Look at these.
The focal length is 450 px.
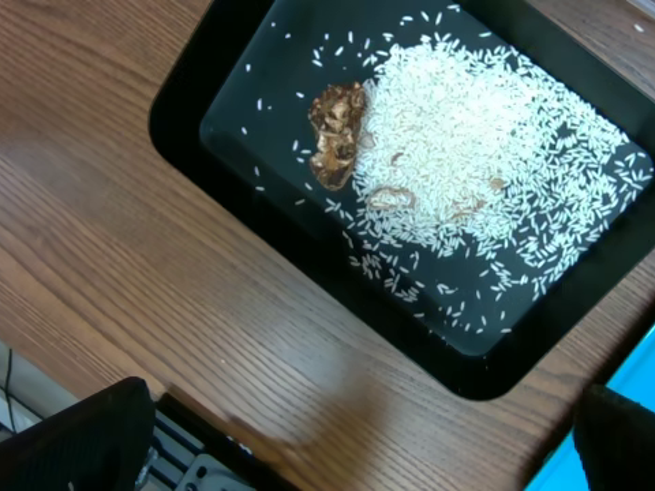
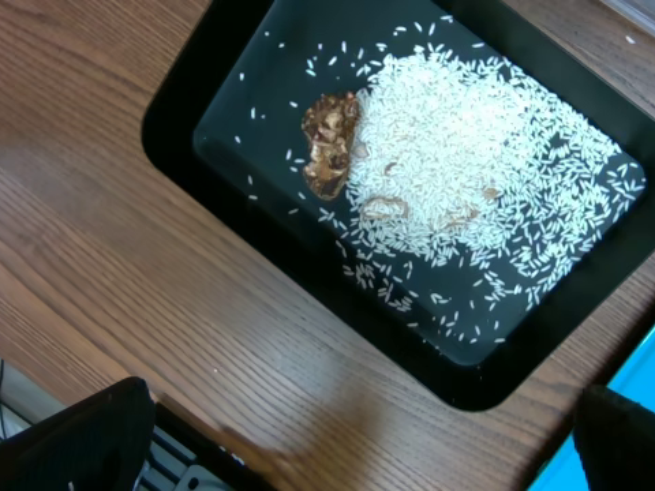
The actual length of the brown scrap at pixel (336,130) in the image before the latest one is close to 2.4 inches.
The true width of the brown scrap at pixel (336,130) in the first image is 1.0 inches.
